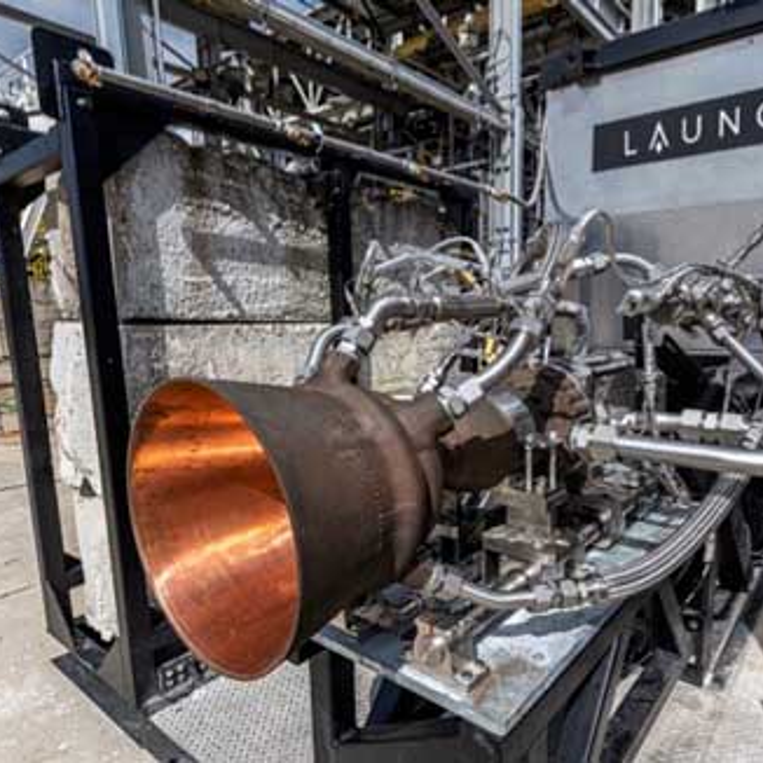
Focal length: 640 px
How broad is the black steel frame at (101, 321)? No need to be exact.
In reality, the black steel frame at (101, 321) is 6 feet wide.
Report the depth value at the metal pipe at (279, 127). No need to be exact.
Relative to the camera, the metal pipe at (279, 127) sits at a depth of 7 feet.
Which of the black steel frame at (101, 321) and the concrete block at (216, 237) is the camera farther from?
Measured from the camera, the farther of the black steel frame at (101, 321) and the concrete block at (216, 237) is the concrete block.
